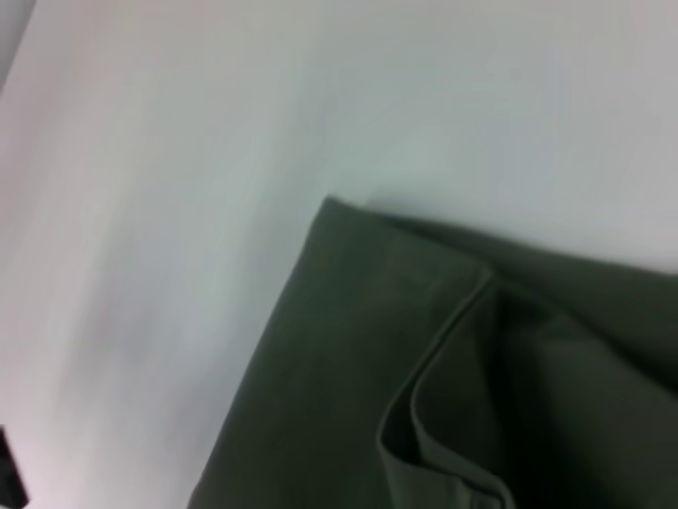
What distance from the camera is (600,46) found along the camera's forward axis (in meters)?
0.296

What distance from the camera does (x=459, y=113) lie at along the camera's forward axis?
1.089ft

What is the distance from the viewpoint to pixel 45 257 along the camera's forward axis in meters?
0.549

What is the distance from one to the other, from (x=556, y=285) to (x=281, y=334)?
140 mm

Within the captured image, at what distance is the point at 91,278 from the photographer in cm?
49.7

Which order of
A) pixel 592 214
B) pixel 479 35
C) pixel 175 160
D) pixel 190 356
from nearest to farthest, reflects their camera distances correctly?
pixel 592 214
pixel 479 35
pixel 190 356
pixel 175 160

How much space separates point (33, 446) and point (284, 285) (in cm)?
26.8

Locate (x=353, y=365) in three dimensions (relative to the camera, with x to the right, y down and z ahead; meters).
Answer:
(0.004, 0.051, 0.300)

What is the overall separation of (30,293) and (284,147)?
0.286 m

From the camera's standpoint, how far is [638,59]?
0.283 meters

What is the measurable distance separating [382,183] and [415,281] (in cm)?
7.4

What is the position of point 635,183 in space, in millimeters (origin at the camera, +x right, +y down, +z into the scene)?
(120, -30, 269)

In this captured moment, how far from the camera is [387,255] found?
31.4cm

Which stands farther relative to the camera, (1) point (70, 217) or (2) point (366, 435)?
(1) point (70, 217)

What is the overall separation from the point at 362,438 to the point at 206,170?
9.33 inches

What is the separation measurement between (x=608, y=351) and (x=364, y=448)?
0.367ft

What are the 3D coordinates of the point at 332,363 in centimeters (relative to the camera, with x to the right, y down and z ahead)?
(-0.6, 5.1, 30.7)

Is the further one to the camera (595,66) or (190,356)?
(190,356)

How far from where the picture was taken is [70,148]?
0.574 metres

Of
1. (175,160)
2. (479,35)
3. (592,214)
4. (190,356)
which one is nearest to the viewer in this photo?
(592,214)

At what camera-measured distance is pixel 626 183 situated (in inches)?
10.67

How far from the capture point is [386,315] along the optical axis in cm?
29.7

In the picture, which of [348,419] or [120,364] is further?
[120,364]
